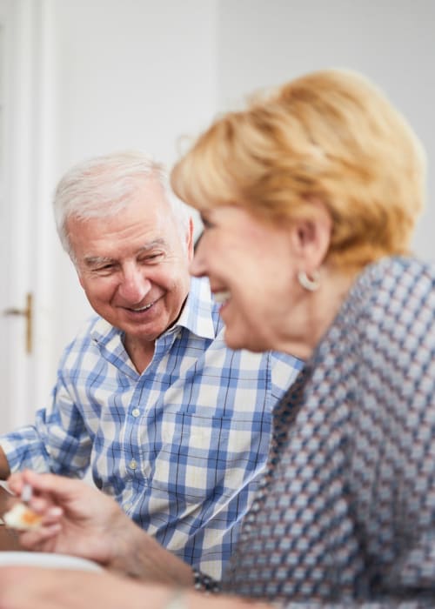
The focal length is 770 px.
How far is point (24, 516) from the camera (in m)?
1.019
